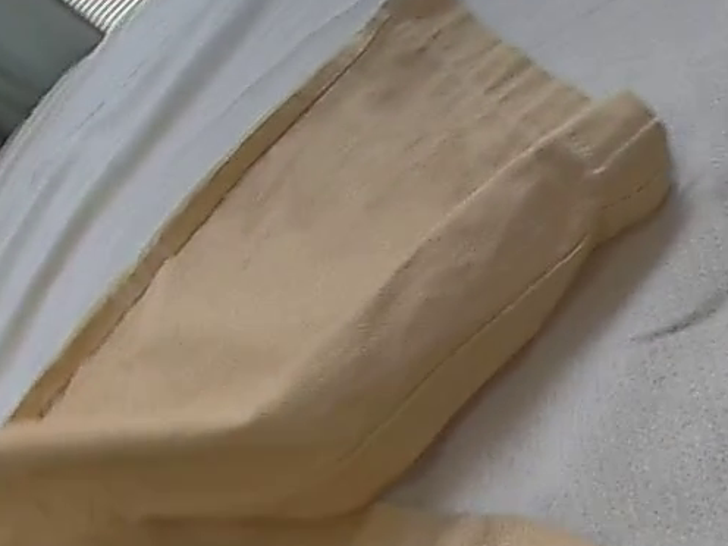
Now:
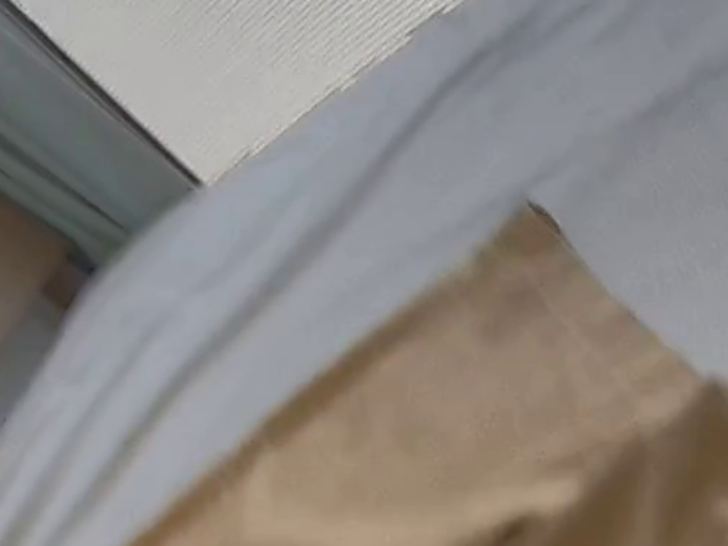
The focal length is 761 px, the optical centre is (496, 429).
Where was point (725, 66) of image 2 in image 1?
out of view
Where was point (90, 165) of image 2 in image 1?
out of view
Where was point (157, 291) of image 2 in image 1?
[66, 140]
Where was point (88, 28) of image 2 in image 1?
out of view
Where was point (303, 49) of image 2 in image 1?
out of view
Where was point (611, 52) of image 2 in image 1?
out of view
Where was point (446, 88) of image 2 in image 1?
out of view
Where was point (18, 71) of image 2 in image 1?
out of view
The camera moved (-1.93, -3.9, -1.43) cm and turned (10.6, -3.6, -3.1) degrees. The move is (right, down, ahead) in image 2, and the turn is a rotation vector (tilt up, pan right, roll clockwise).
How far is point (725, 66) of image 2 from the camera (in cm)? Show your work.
In image 1: out of view, so can't triangulate
Depth ≈ 37.4 cm
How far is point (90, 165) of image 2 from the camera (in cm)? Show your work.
In image 1: out of view, so can't triangulate
Depth ≈ 114.2 cm
